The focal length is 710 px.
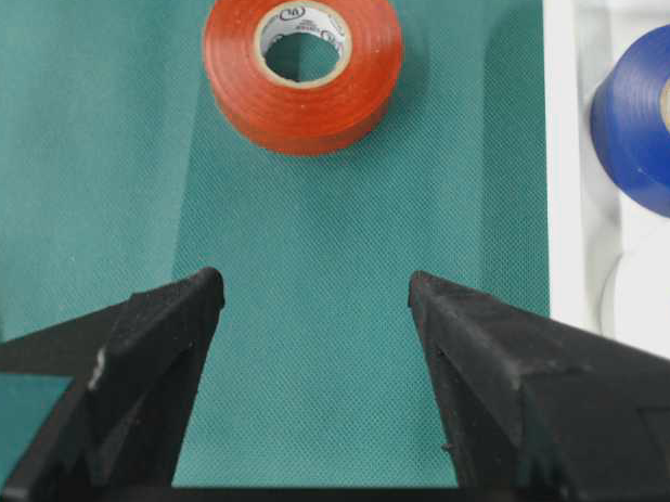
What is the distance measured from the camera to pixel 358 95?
0.256m

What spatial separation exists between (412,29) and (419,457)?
16.7cm

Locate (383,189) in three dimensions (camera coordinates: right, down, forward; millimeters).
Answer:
(18, -24, 269)

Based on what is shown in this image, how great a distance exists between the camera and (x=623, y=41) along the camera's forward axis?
0.945 ft

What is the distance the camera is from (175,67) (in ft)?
0.917

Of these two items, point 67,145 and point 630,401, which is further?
point 67,145

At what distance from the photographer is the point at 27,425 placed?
0.078 m

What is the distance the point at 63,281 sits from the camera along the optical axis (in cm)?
25.6

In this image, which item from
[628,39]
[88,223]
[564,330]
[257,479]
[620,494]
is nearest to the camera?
[620,494]

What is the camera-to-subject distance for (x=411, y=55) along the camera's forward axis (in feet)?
0.932

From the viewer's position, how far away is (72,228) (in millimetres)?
261

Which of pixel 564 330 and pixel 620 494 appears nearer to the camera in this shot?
pixel 620 494

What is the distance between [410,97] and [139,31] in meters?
0.111

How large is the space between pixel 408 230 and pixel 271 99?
0.070m

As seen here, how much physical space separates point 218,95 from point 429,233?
0.093 metres

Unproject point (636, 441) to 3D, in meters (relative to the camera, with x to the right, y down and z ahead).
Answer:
(0.034, 0.021, 0.079)

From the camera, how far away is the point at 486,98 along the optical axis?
0.919 feet
